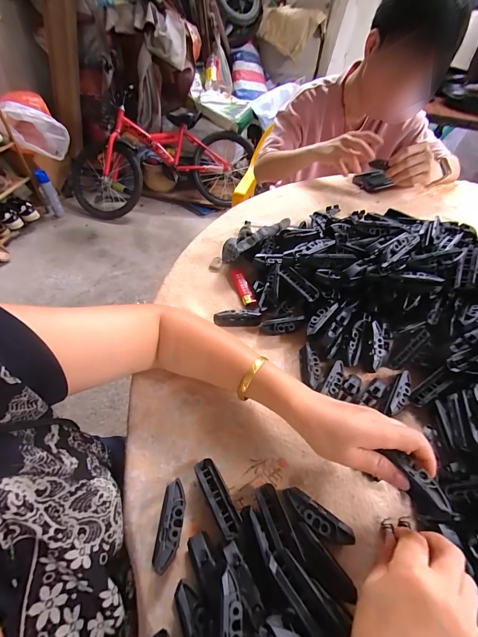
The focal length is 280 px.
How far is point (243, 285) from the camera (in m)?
0.47
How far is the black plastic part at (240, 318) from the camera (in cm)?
42.7
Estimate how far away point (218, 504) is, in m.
0.27
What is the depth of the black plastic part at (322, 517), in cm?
27.2
